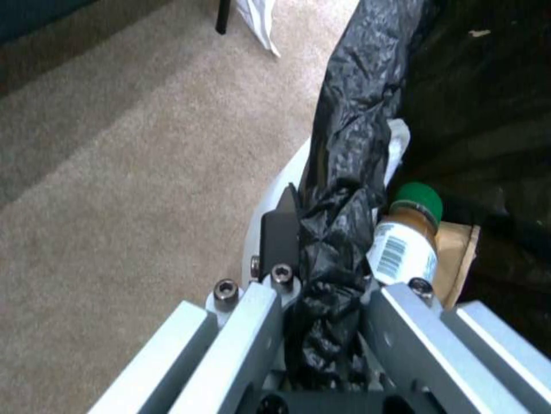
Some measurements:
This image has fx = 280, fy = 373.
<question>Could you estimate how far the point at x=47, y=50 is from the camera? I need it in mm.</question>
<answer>489 mm.</answer>
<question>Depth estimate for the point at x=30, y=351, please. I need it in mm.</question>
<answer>332 mm.</answer>
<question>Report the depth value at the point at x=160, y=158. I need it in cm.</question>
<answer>49.1 cm.</answer>
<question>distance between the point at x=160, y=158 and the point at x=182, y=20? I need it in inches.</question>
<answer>11.8 in.</answer>
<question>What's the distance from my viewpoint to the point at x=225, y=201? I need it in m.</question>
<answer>0.505 m.</answer>
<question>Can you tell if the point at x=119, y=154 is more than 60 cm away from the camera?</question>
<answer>No.</answer>
